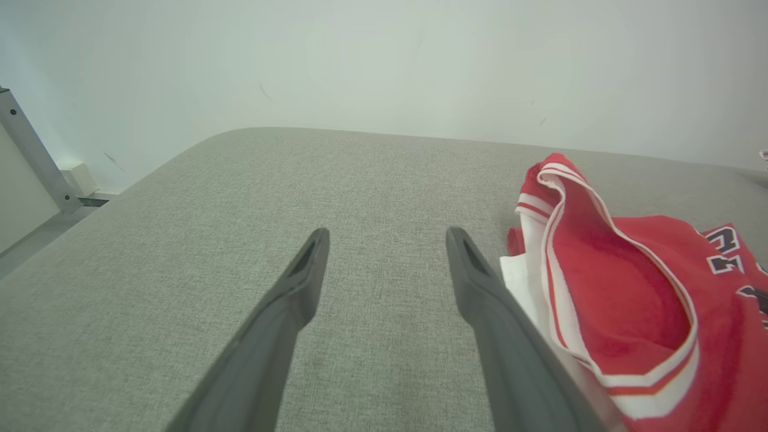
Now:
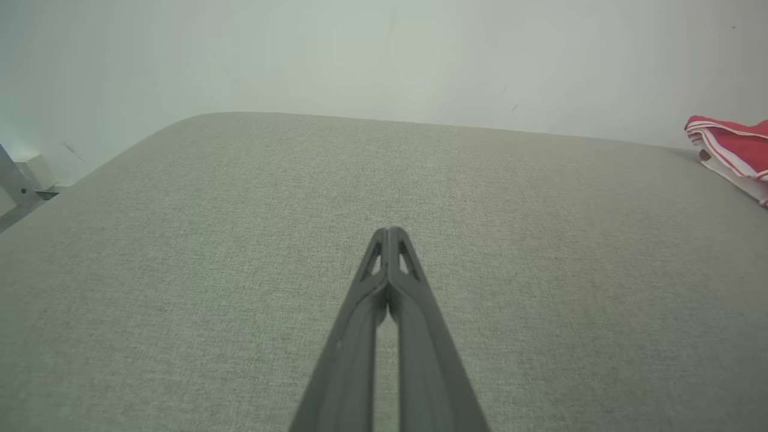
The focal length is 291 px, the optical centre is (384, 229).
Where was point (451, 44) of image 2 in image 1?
[479, 59]
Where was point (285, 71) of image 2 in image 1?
[314, 87]
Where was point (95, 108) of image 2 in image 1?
[135, 121]
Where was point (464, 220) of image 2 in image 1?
[496, 244]
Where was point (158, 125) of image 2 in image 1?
[192, 138]
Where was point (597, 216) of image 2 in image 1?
hidden
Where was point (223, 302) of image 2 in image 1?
hidden
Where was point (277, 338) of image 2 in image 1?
[309, 363]
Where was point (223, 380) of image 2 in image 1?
hidden
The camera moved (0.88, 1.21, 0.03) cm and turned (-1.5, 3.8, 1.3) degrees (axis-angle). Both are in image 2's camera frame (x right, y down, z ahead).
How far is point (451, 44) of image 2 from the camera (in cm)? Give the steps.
In image 1: (479, 59)
Lens distortion: small
With the camera's turn undone = (479, 59) rotated by (1.5, -3.8, -1.3) degrees = (455, 50)
Parallax in y = 50 - 44 = 6 px, too small to triangulate
Depth by eye ≈ 54.9 cm
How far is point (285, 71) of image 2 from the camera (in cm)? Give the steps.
In image 1: (314, 87)
Lens distortion: small
With the camera's turn undone = (314, 87) rotated by (1.5, -3.8, -1.3) degrees = (289, 77)
Parallax in y = 77 - 71 = 6 px, too small to triangulate
Depth by eye ≈ 57.4 cm
